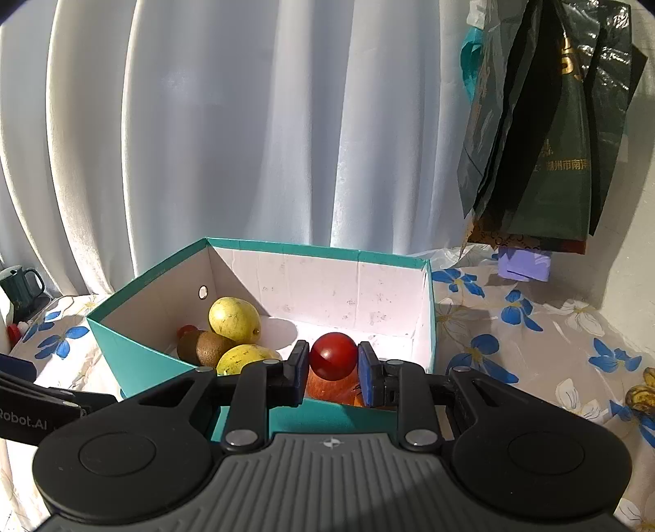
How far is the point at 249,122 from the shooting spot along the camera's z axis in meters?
0.406

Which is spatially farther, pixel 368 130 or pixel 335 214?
pixel 335 214

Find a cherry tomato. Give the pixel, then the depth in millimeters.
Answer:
(333, 355), 134 millimeters

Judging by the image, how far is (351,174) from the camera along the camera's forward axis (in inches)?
18.52

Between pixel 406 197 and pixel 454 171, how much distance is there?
0.337 ft

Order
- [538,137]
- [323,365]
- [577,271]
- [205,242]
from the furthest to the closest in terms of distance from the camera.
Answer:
[577,271]
[205,242]
[538,137]
[323,365]

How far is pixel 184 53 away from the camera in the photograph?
1.026 ft

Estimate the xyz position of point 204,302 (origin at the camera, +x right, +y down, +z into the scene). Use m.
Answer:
(-0.175, 0.037, 0.394)

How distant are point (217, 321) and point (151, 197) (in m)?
0.237

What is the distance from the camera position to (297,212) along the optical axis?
48.8 cm

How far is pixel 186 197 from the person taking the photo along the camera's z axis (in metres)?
0.423

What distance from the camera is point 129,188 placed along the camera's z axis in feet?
1.216

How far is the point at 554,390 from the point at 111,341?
447mm

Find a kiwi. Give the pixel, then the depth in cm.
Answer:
(204, 348), 29.3 cm

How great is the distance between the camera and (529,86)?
0.226 meters

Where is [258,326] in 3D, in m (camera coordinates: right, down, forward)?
(-0.082, 0.058, 0.336)

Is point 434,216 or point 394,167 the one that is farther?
point 434,216

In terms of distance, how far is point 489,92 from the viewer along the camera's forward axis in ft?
0.897

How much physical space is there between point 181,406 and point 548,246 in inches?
15.99
